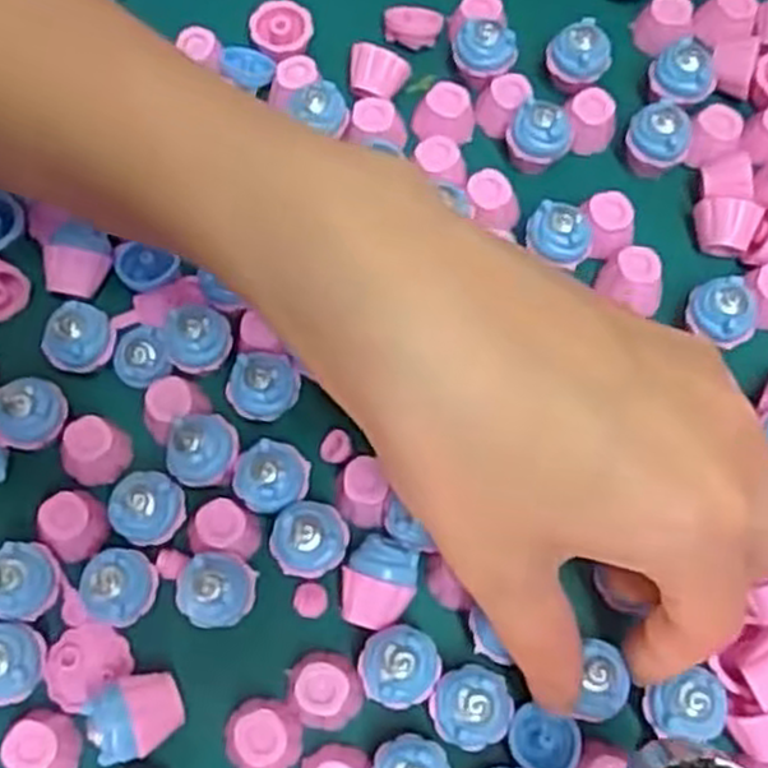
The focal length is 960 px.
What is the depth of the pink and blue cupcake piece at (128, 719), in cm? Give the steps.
Edges: (84, 719), (185, 719)
Physical size ≈ 2.6 cm
Apparent size = 185 − 84 = 101 px
Distance from the camera = focal length × physical size ÷ apparent size = 960 × 2.6 ÷ 101 = 24.7 cm
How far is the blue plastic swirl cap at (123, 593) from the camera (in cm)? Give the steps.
Edges: (118, 547), (118, 629)
Physical size ≈ 2.2 cm
Apparent size = 629 − 547 = 82 px
Distance from the camera = focal length × physical size ÷ apparent size = 960 × 2.2 ÷ 82 = 25.8 cm
